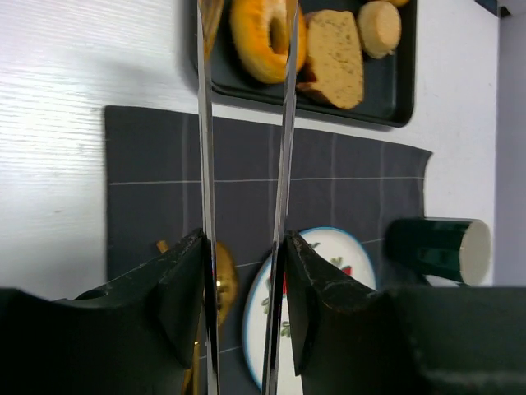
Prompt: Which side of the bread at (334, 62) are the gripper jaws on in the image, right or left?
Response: Left

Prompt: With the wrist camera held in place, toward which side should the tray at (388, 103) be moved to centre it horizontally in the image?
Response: Left

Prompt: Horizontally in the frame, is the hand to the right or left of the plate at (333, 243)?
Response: Left

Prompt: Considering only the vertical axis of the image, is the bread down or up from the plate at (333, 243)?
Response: Up

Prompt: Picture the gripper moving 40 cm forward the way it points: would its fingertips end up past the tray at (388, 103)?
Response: Yes

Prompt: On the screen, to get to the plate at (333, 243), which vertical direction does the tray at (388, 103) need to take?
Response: Down

